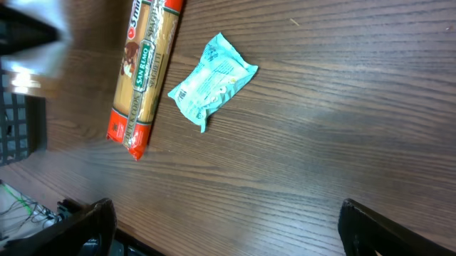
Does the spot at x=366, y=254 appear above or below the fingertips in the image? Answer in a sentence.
In the image, the spot at x=366, y=254 is below the fingertips.
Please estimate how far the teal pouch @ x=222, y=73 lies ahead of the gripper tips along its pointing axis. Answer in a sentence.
Projected onto the approach axis, the distance from the fingertips to the teal pouch @ x=222, y=73 comes to 23.4 centimetres.
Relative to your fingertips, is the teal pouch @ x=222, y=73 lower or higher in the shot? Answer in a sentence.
In the shot, the teal pouch @ x=222, y=73 appears higher than the fingertips.
